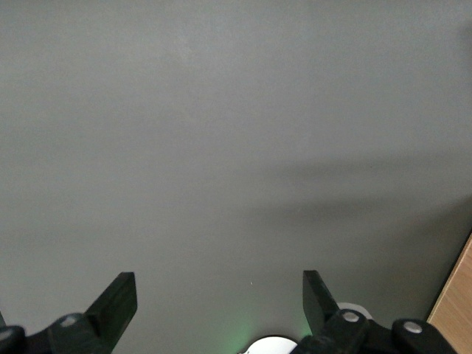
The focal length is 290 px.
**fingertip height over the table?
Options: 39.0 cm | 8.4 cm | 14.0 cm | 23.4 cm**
39.0 cm

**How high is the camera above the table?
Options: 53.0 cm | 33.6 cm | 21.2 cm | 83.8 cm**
53.0 cm

